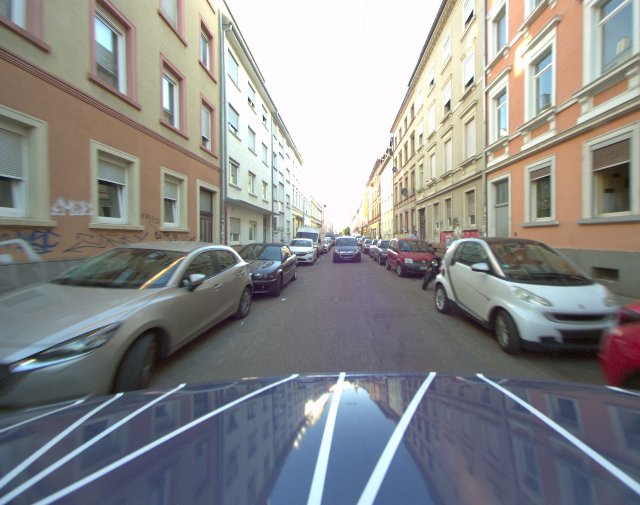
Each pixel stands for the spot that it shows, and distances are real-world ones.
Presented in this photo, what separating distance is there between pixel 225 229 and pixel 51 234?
7309 millimetres

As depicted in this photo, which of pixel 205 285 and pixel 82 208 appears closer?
pixel 205 285

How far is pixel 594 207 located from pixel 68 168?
12.0 m

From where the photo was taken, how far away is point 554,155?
711cm

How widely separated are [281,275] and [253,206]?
1060 centimetres

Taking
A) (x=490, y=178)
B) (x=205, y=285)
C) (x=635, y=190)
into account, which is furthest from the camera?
(x=490, y=178)

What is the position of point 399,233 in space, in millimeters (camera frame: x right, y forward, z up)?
(9034, 29058, 2140)

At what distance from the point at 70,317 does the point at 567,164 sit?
34.3 ft

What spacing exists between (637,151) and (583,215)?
1778 mm

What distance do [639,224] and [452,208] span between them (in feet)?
32.0

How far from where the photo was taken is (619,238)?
5391mm

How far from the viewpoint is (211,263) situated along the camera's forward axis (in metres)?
4.46

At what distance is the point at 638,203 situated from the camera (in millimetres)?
4966

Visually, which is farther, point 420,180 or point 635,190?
point 420,180

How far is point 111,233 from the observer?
22.5ft

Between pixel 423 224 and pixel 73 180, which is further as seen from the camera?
pixel 423 224

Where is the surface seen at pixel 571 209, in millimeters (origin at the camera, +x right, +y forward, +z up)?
(6859, 6611, 1171)

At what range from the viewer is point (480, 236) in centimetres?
1153

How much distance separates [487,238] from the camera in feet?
35.6

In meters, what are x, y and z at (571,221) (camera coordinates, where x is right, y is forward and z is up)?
(6.88, 6.65, 0.85)

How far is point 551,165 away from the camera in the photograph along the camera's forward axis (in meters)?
7.24

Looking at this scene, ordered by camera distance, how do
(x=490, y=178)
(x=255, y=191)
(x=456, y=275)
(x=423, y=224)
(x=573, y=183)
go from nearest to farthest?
(x=456, y=275)
(x=573, y=183)
(x=490, y=178)
(x=255, y=191)
(x=423, y=224)

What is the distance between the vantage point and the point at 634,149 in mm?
4978
